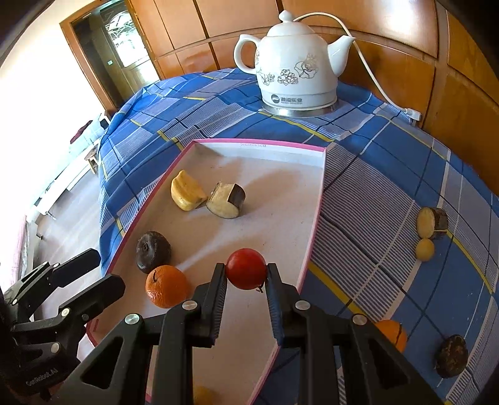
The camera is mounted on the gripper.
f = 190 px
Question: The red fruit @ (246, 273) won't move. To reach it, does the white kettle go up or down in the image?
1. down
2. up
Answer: 1

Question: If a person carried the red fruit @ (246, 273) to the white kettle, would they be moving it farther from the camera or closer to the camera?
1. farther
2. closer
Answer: 1

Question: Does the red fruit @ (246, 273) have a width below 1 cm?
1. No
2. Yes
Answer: 1

